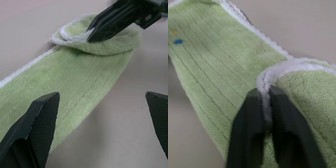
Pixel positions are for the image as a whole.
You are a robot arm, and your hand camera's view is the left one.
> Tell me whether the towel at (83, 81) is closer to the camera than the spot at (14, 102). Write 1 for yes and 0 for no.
0
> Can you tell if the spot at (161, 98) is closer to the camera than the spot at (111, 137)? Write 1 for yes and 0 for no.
1
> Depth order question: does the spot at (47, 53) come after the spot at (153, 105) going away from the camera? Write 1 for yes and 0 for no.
1
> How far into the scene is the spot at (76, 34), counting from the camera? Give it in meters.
about 0.214 metres
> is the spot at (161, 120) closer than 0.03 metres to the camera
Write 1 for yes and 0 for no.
0
